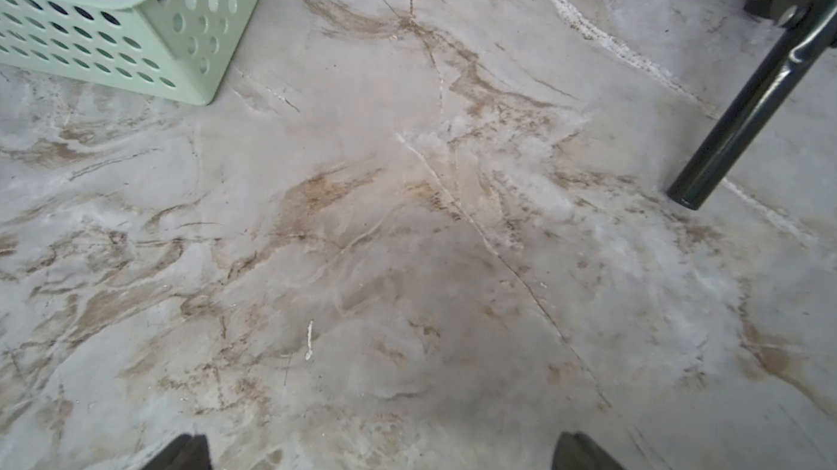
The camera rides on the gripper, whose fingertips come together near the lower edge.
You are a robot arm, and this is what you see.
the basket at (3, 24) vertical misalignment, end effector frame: 8.1 centimeters up.
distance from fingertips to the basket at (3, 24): 28.2 centimeters.
